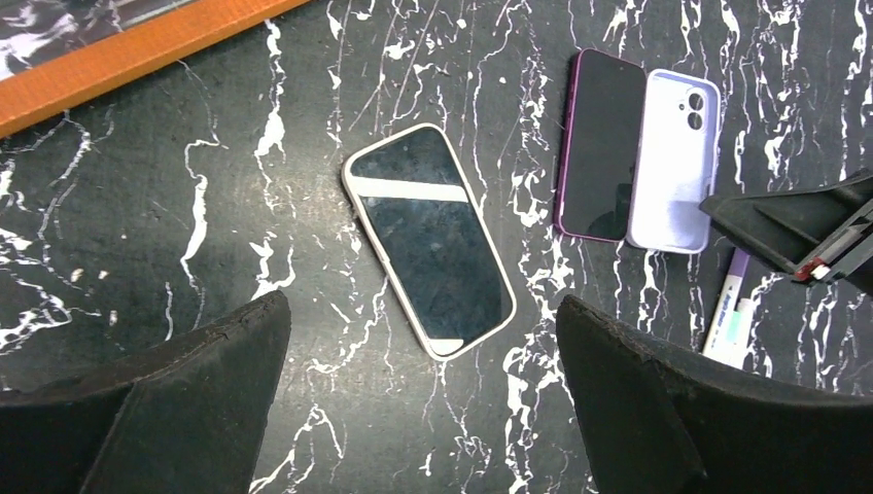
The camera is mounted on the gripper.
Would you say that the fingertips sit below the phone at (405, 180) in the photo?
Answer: Yes.
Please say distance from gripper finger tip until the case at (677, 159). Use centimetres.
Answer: The fingertips are 34.4 centimetres from the case at (677, 159).
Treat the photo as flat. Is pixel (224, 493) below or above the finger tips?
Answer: In the photo, pixel (224, 493) is below the finger tips.
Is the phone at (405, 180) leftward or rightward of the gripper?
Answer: Easy: left.
